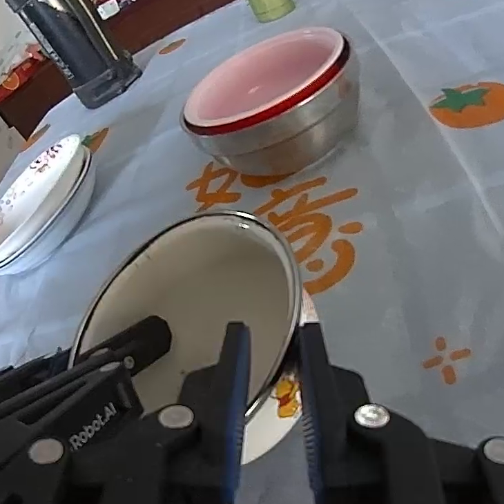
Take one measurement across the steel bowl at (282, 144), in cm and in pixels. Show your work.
Real size ≈ 10.2 cm
Opposite edges: (209, 155), (358, 93)
Size in the image = √((358 − 209)² + (155 − 93)²) = 161 px
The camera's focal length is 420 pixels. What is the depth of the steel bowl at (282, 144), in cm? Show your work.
Depth = focal length × real size ÷ size in the image = 420 × 10.2 ÷ 161 = 26.6 cm
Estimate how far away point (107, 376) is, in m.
0.117
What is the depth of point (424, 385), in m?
0.158
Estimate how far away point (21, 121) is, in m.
2.511
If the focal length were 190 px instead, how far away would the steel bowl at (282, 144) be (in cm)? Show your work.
Depth = focal length × real size ÷ size in the image = 190 × 10.2 ÷ 161 = 12.0 cm
